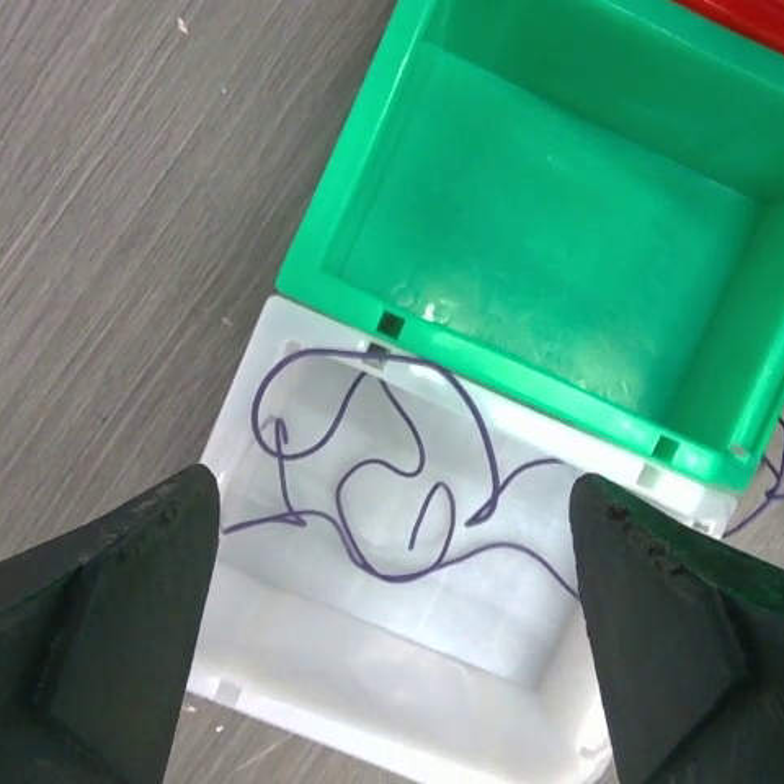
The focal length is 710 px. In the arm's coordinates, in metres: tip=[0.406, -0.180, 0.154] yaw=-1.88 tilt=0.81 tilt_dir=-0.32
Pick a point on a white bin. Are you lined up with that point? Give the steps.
White bin: pixel (397, 726)
Where the gripper would land if lowered vertically: (392, 422)
Error right in the picture ≈ 0.001 m
Error up in the picture ≈ -0.093 m
Picture right, in the arm's axes = (cos(yaw), sin(yaw)) = (cos(-1.88), sin(-1.88)) = (-0.304, -0.953)
Picture up, in the arm's axes = (-sin(yaw), cos(yaw)) = (0.953, -0.304)
Move = error right × picture right + error up × picture up = 0.001 × (-0.304, -0.953) + (-0.093) × (0.953, -0.304) = (-0.089, 0.027) m
New position = tip + move = (0.406, -0.180) + (-0.089, 0.027) = (0.317, -0.153) m
Distance to move = √((-0.089)² + 0.027²) = 0.093 m
Lined up (within 0.02 m)? 0.093 ≥ 0.02, so no
